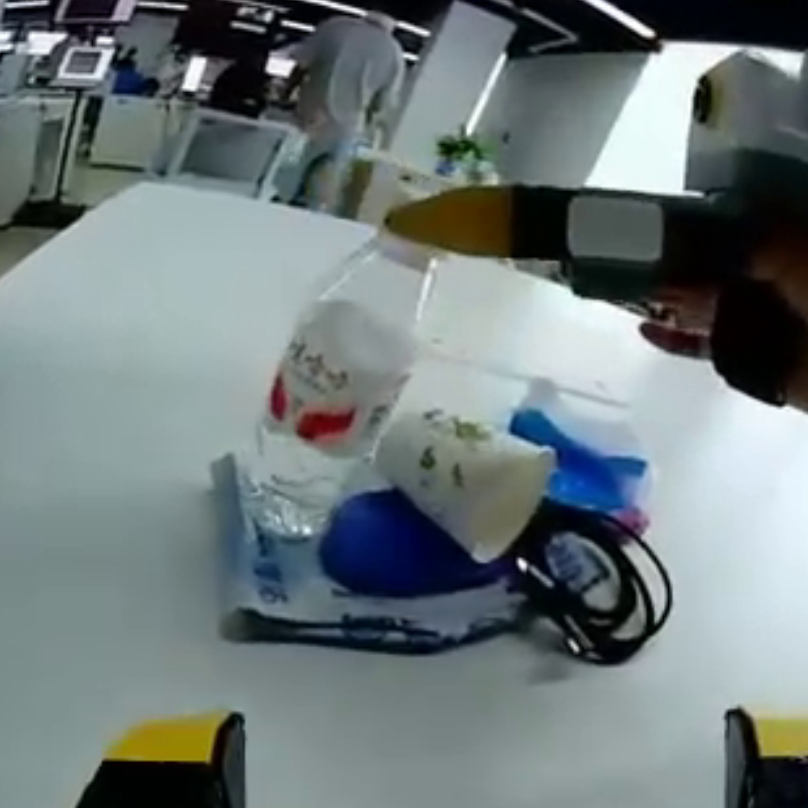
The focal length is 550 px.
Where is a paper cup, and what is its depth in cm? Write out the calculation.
Pixel: (462, 480)
Edge pixels: (432, 523), (488, 422)
Size in the image = sqrt((488 - 432)**2 + (523 - 422)**2) = 115 px
Physical size ~ 6.1 cm
Distance = focal length * physical size / size in the image = 550 * 6.1 / 115 = 29.2 cm
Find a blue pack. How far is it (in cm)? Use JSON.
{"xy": [592, 460], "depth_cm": 42.4}
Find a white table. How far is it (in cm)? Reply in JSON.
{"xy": [50, 444], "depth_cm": 25.2}
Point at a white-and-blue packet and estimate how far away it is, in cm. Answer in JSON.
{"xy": [337, 600], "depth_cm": 25.0}
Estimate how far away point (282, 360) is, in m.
0.236
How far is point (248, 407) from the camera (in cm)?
35.8
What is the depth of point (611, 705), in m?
0.270
